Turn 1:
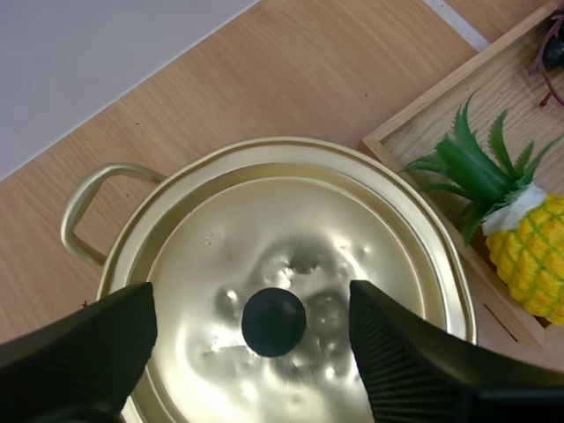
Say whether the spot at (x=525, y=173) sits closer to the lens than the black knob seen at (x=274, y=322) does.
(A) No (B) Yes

A

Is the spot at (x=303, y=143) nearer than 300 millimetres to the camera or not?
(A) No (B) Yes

B

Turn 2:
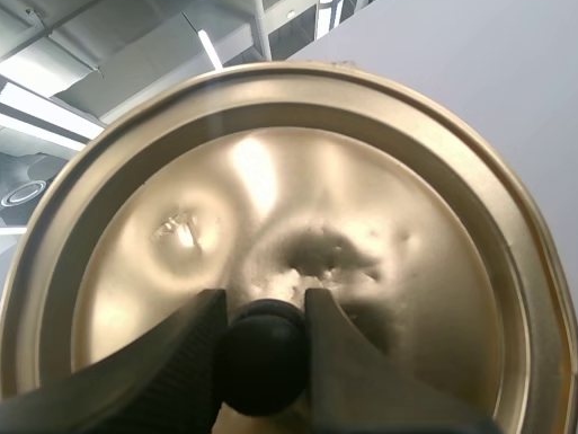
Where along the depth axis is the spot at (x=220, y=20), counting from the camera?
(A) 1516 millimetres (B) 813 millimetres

B

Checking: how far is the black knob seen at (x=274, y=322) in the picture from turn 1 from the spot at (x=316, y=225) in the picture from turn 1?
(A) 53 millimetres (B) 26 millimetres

A

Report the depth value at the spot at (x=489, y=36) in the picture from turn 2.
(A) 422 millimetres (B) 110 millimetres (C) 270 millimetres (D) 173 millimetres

A

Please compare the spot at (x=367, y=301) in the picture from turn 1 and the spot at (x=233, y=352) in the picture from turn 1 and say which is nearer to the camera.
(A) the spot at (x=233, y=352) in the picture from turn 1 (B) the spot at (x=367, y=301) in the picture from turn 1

B

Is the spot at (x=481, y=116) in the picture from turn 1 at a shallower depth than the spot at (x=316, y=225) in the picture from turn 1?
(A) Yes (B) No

B

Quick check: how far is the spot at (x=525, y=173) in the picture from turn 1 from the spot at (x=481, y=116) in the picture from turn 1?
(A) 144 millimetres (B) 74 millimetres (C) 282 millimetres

B

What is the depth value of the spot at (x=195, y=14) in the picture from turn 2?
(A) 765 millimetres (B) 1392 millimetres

A

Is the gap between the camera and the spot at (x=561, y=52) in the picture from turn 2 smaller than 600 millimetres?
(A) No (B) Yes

B

